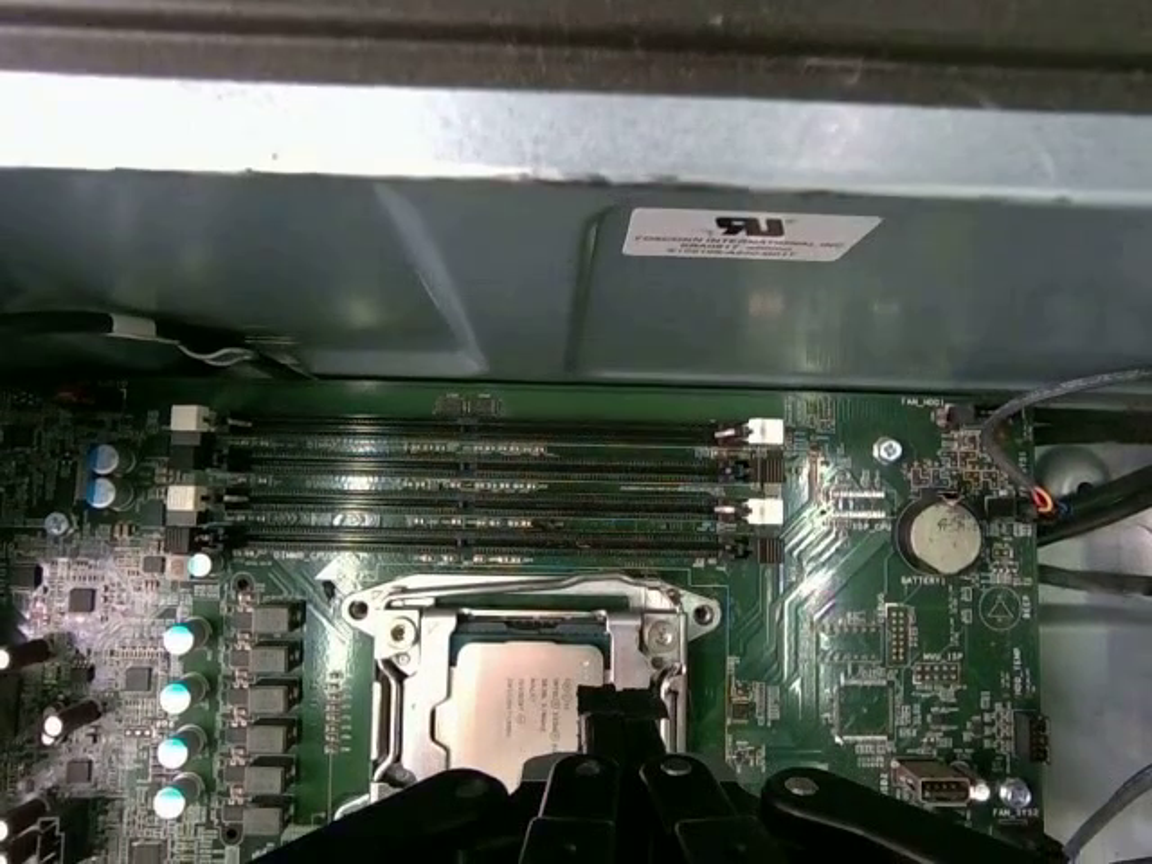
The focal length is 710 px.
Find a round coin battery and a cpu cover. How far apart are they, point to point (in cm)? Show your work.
Round coin battery: at (935, 531), depth ≈ 19.4 cm
Cpu cover: at (524, 621), depth ≈ 19.1 cm
Gap across the image ≈ 11.5 cm
Depth gap = 19.4 − 19.1 = 0.3 cm
Total distance = √(gap across the image² + depth gap²) = √(11.5² + 0.3²) = 11.5 cm
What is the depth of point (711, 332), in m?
0.14
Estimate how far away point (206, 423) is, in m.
0.18
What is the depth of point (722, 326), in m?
0.14
